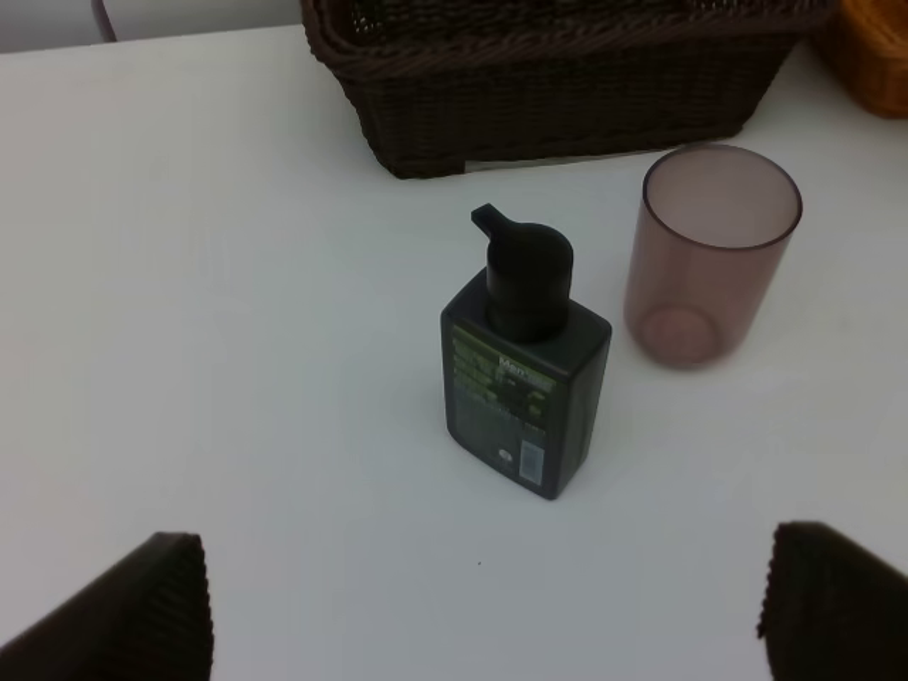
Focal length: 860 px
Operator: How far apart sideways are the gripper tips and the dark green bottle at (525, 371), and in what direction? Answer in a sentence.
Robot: I need to move sideways to line up with the dark green bottle at (525, 371), and the move is 2.2 centimeters to the right.
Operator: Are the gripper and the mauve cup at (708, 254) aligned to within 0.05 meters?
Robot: no
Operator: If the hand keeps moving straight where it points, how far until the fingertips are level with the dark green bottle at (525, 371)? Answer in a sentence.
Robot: Counting only the direction the gripper points, the dark green bottle at (525, 371) is ahead of the jaw tips by 19.6 centimeters.
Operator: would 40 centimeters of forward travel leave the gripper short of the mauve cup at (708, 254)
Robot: no
